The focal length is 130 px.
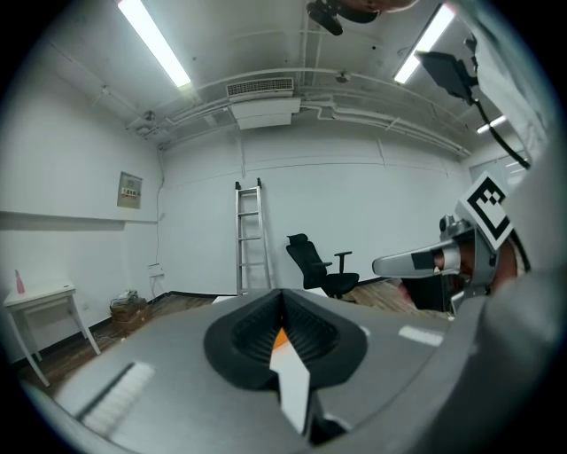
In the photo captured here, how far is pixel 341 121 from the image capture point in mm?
1872

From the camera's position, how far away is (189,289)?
189.2 cm

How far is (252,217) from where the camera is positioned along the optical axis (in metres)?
1.89

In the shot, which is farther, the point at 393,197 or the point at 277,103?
the point at 393,197

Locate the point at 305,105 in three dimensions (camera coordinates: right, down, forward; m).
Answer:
(0.319, -1.609, 1.396)

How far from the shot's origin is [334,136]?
6.167 ft

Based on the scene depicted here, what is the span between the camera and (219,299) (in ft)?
2.08

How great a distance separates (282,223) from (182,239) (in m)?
1.66

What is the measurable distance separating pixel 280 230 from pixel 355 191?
1311mm

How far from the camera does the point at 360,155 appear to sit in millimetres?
1871

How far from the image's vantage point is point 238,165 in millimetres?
1900

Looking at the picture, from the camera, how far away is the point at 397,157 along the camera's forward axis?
1.86 meters

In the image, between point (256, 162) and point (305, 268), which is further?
point (256, 162)

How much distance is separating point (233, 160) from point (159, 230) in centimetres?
180.0

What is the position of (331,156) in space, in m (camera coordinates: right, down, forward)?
(0.793, -1.095, 1.881)

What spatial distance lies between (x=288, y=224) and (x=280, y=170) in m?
0.81

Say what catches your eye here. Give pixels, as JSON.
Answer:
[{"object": "orange box", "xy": [281, 338]}]
